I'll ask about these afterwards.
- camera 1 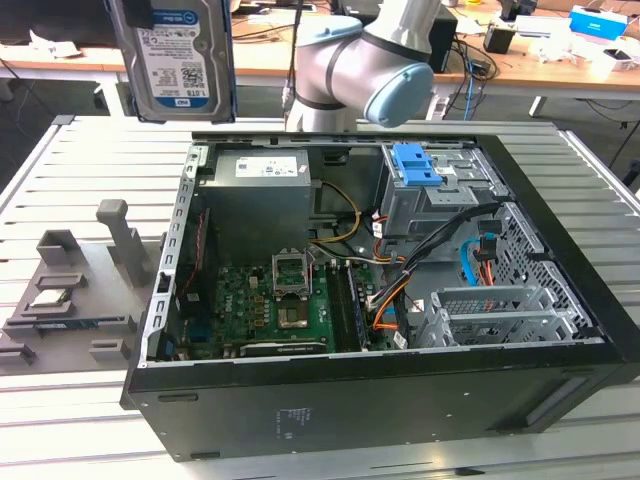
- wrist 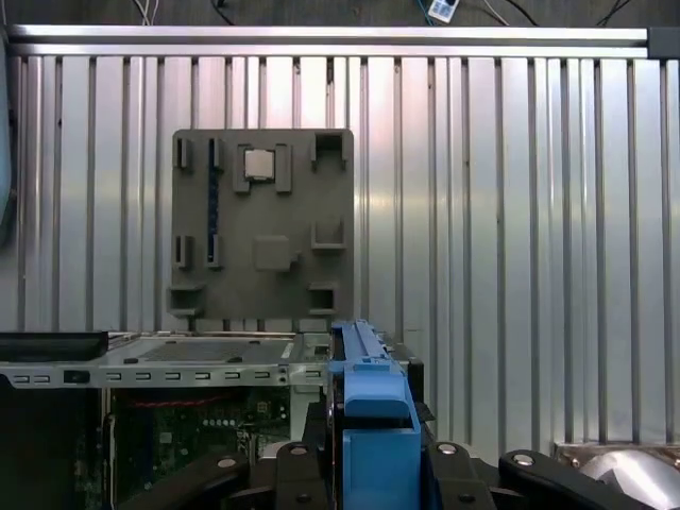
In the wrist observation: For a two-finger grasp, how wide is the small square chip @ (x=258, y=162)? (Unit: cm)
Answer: 3.2 cm
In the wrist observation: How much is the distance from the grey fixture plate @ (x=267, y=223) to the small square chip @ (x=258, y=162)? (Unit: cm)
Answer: 7.0 cm
